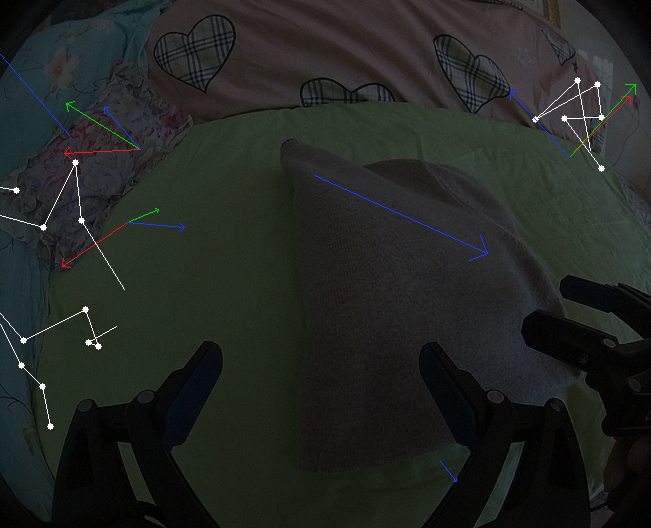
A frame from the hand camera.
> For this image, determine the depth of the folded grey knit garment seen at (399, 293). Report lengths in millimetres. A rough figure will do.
About 148 millimetres.
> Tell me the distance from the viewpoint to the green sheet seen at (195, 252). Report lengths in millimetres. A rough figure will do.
About 257 millimetres.
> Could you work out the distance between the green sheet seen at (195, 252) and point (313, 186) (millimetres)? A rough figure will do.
About 153 millimetres.
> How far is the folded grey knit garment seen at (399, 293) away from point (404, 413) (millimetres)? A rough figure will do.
About 73 millimetres.
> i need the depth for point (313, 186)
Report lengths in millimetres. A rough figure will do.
About 202 millimetres.
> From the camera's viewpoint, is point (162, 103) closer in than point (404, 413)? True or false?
False.
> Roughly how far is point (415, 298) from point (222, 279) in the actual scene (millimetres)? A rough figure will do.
About 175 millimetres.
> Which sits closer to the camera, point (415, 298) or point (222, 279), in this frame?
Point (415, 298).
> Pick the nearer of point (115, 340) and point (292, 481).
Point (292, 481).
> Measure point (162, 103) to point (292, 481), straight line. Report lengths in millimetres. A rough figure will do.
About 705 millimetres.
